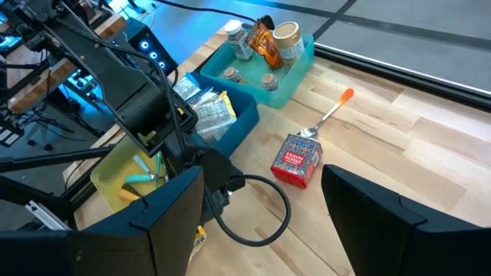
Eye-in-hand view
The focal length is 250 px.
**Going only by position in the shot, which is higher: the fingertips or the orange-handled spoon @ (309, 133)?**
In the shot, the orange-handled spoon @ (309, 133) appears higher than the fingertips.

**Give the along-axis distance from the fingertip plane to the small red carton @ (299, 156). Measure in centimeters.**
30.9 centimeters more.

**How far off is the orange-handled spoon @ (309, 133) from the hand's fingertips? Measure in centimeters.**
41.2 centimeters away.

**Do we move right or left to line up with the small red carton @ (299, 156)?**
I'd say right.

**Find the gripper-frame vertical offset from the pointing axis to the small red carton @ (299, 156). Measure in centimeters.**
The gripper's vertical error to the small red carton @ (299, 156), expressed in its own frame, is 13.4 centimeters down.

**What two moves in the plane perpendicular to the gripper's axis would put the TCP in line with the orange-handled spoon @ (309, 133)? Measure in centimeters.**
Move the gripper 12.0 centimeters to the right and 11.5 centimeters down.

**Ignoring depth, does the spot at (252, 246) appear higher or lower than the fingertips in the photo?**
The spot at (252, 246) is lower in the photo.

